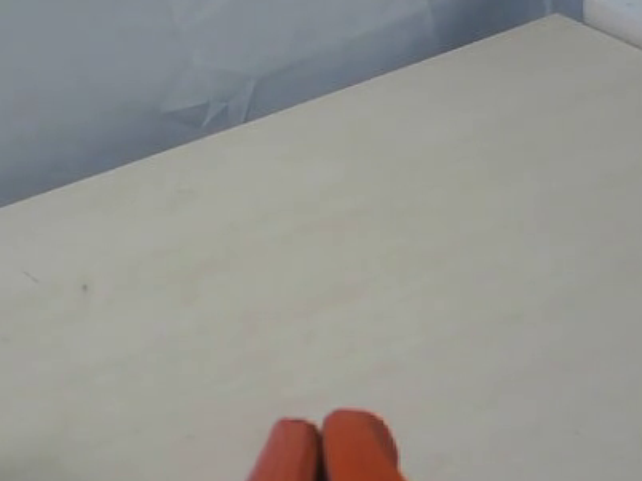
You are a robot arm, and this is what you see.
As far as I can tell, the point at [189, 280] is 46.9cm from the camera.
Measured point to point, the point at [248, 438] and the point at [529, 301] are 15.0cm apart.
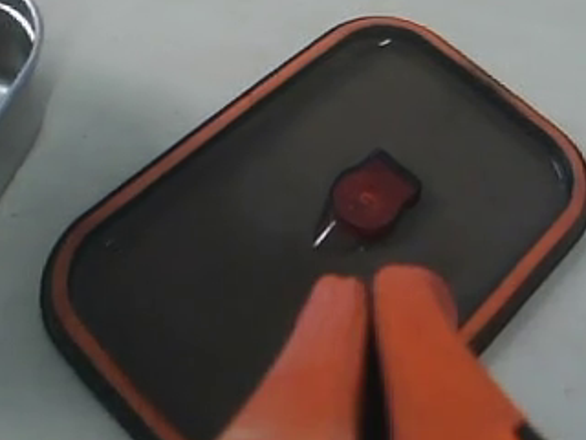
As far as I can tell, the point at [281, 226] is 38.9cm from the camera.
Measured point to point, the point at [436, 244] and the point at [90, 65] are 18.2cm apart.
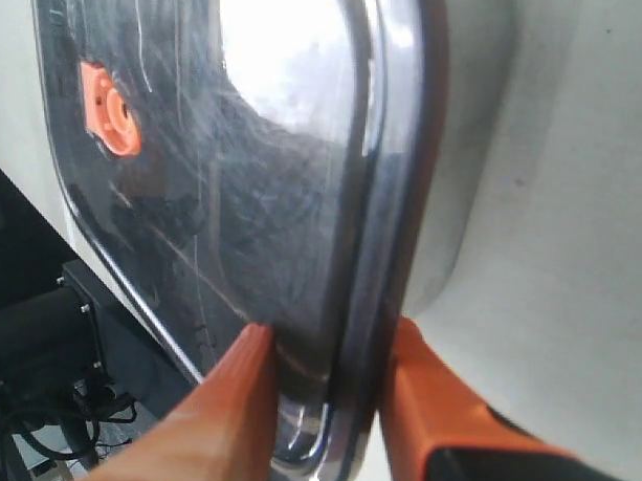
As far as I can tell, the point at [16, 200] is 103.3cm from the camera.
Measured point to point, the point at [16, 200] and the point at [481, 414] are 114.7cm apart.
